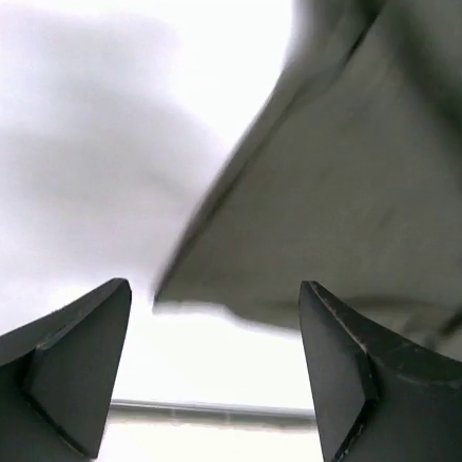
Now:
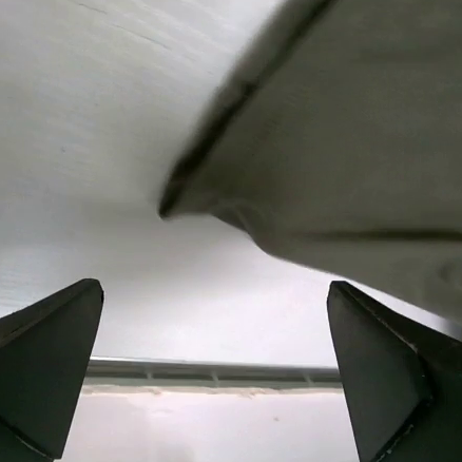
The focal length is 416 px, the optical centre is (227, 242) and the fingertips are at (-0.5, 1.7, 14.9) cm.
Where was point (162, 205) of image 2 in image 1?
[158, 292]
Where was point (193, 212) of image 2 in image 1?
[181, 302]
